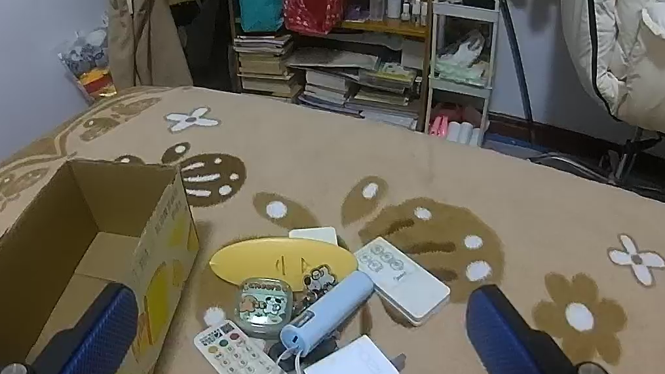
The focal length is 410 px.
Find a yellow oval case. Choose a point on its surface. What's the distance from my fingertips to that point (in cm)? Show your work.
Where the fingertips would meet: pixel (304, 284), depth ≈ 12.9 cm
Yellow oval case: pixel (287, 259), depth ≈ 39.2 cm
Ahead = object depth - fingertip depth = 39.2 - 12.9 = 26.3 cm
Right of the fingertips ≈ -1.4 cm
Down from the fingertips ≈ 4.8 cm
Straight-line distance = √(ahead² + right² + down²) = √(26.3² + (-1.4)² + 4.8²) = 26.8 cm
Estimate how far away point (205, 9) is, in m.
1.42
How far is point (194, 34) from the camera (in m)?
1.43
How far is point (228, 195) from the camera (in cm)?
50.8
